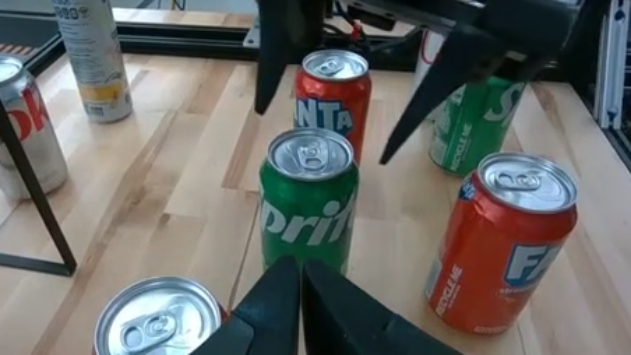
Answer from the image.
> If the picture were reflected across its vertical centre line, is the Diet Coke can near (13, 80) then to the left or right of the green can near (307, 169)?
right
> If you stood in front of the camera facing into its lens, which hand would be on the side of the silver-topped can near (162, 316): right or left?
right
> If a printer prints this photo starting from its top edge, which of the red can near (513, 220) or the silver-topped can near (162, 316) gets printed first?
the red can
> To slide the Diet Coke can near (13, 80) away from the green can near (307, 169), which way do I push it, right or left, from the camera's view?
left
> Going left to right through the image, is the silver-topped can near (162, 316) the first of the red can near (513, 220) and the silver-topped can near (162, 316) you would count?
yes
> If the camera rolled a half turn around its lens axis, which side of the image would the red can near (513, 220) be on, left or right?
left
